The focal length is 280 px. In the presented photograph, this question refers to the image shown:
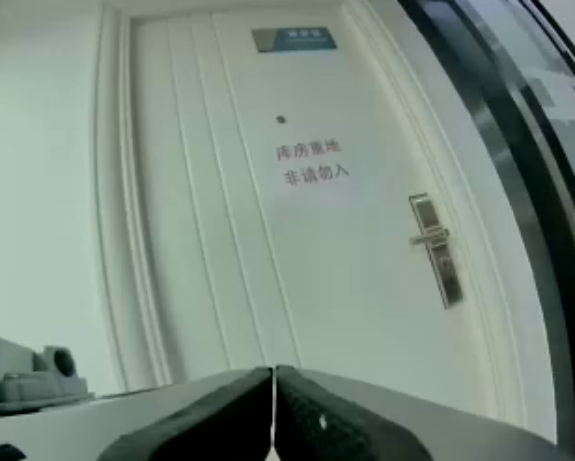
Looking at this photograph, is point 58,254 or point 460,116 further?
point 460,116

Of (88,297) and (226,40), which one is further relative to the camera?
(226,40)

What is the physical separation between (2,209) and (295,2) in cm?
116.6

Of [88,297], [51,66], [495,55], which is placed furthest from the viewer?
[495,55]

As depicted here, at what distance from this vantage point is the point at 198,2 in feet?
2.569

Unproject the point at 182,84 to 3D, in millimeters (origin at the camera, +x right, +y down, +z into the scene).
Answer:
(-293, -415, 714)

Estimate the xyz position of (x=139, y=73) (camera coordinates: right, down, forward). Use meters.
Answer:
(-0.425, -0.462, 0.696)

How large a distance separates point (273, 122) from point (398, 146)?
1.255ft

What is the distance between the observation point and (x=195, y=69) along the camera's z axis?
73.5 cm

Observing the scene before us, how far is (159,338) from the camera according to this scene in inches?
21.22

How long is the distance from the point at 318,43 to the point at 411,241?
713 millimetres

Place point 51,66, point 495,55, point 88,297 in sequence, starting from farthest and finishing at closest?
point 495,55 → point 51,66 → point 88,297

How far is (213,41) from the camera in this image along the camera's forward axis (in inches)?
30.54

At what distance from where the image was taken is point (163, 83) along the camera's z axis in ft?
2.308

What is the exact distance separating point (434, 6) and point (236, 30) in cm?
85.2

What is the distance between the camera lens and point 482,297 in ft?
2.283

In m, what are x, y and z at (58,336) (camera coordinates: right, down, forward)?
(-0.510, 0.241, 0.495)

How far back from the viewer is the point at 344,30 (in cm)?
91.2

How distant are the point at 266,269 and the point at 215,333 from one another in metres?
0.181

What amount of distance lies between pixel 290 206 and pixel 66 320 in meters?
0.592

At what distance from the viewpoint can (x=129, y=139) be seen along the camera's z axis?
24.94 inches

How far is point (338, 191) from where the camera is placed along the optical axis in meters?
0.729

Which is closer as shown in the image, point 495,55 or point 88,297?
point 88,297
